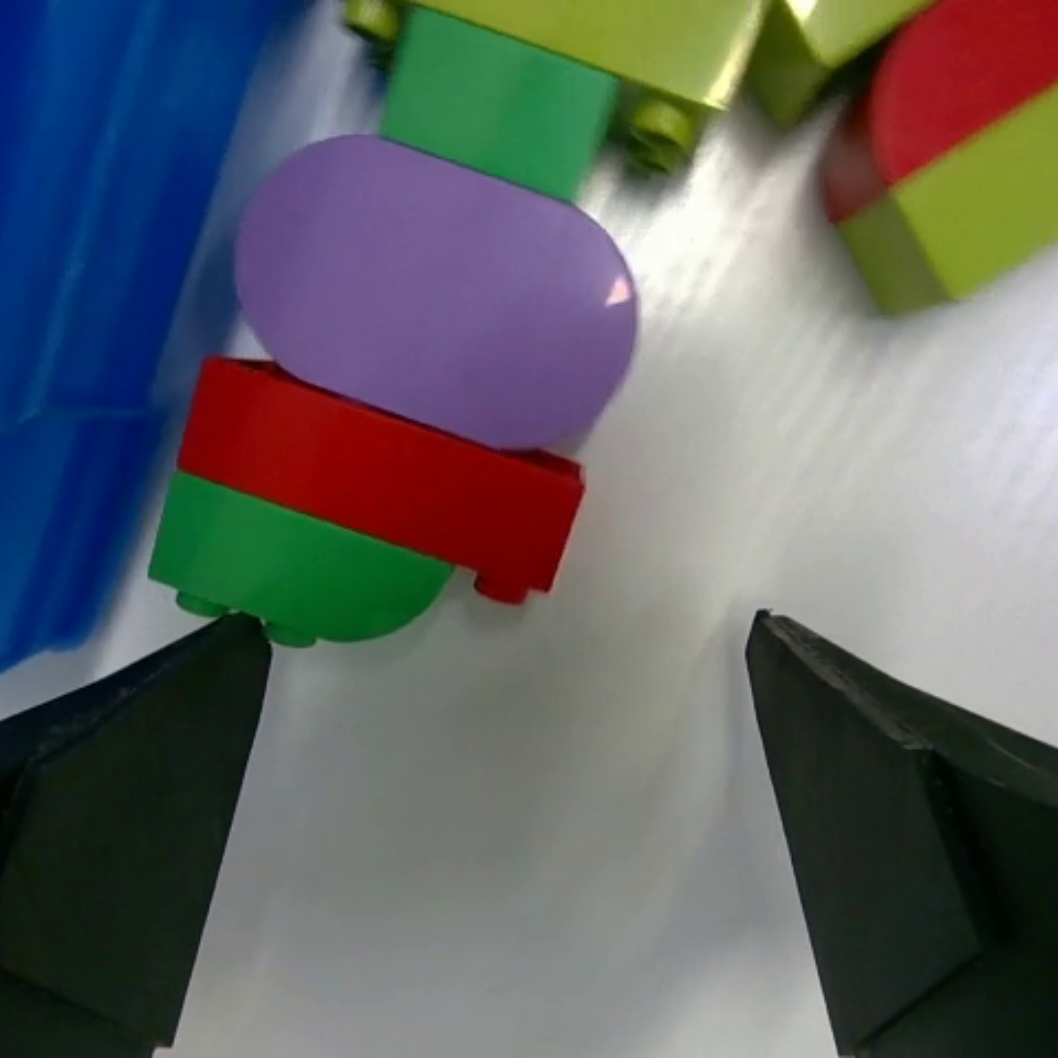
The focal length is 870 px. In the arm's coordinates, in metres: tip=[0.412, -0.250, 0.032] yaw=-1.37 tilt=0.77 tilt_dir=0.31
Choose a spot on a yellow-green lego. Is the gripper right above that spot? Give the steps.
Yellow-green lego: pixel (812, 38)
Spot straight below the gripper: (520, 612)
Gap right in the image ≈ 0.049 m
Gap up in the image ≈ 0.093 m
Image right, in the arm's axes = (cos(yaw), sin(yaw)) = (cos(-1.37), sin(-1.37)) = (0.199, -0.980)
Image up, in the arm's axes = (-sin(yaw), cos(yaw)) = (0.980, 0.199)
Move = gap right × image right + gap up × image up = 0.049 × (0.199, -0.980) + 0.093 × (0.980, 0.199) = (0.101, -0.030) m
Goal = tip + move = (0.412, -0.250) + (0.101, -0.030) = (0.513, -0.280) m
Length of the move = √(0.101² + (-0.030)²) = 0.105 m
Lined up (within 0.02 m)? 0.105 ≥ 0.02, so no
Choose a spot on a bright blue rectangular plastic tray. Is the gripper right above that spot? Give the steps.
Bright blue rectangular plastic tray: pixel (29, 148)
Spot straight below the gripper: (520, 612)
Gap right in the image ≈ -0.046 m
Gap up in the image ≈ 0.068 m
Image right, in the arm's axes = (cos(yaw), sin(yaw)) = (cos(-1.37), sin(-1.37)) = (0.199, -0.980)
Image up, in the arm's axes = (-sin(yaw), cos(yaw)) = (0.980, 0.199)
Move = gap right × image right + gap up × image up = -0.046 × (0.199, -0.980) + 0.068 × (0.980, 0.199) = (0.057, 0.059) m
Goal = tip + move = (0.412, -0.250) + (0.057, 0.059) = (0.469, -0.191) m
Length of the move = √(0.057² + 0.059²) = 0.082 m
Lined up (within 0.02 m)? 0.082 ≥ 0.02, so no
